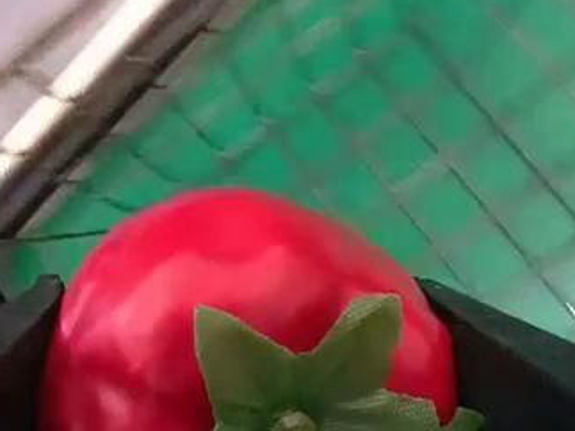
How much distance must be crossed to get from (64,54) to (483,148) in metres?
0.20

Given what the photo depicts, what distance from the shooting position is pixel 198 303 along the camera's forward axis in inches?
2.97

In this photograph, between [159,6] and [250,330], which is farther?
[159,6]

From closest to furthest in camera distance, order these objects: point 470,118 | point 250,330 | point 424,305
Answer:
point 250,330 < point 424,305 < point 470,118

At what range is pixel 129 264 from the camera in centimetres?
8.0

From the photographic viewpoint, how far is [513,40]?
26.4cm

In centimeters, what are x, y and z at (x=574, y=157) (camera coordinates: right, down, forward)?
(11.4, -2.4, 25.7)

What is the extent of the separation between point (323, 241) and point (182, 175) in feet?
0.65

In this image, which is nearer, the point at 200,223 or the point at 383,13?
the point at 200,223

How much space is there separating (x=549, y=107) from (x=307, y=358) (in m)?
0.22

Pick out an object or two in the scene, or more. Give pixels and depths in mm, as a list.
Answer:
- red tomato [246, 357]: 70 mm

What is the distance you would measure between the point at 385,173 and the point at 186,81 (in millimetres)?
104

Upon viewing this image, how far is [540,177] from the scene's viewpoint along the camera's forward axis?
0.845 feet

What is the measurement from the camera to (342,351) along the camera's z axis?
7.5cm

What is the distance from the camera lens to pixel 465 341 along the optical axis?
90 millimetres

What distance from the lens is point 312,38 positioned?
10.79 inches

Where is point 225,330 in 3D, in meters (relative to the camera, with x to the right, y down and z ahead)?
(-0.008, 0.014, 0.069)

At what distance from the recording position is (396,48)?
26.9 cm
